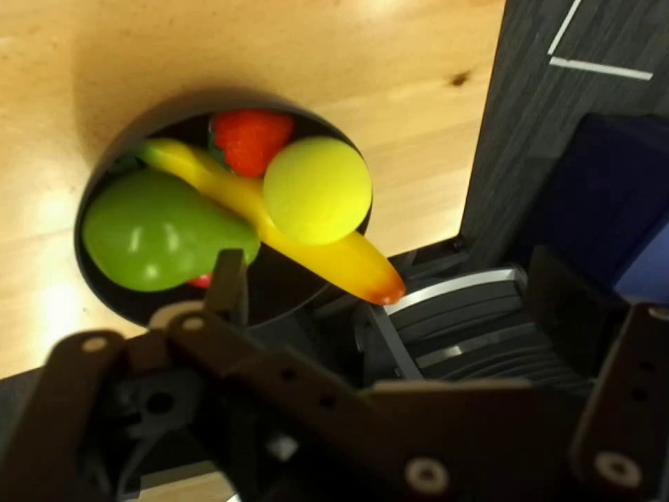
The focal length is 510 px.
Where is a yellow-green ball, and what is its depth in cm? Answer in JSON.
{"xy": [319, 190], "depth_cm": 28.0}
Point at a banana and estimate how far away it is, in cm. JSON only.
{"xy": [242, 199], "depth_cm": 30.5}
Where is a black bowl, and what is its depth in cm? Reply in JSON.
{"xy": [281, 289], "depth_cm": 34.6}
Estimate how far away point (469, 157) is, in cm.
42.2
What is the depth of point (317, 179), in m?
0.279
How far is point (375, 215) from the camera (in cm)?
42.7
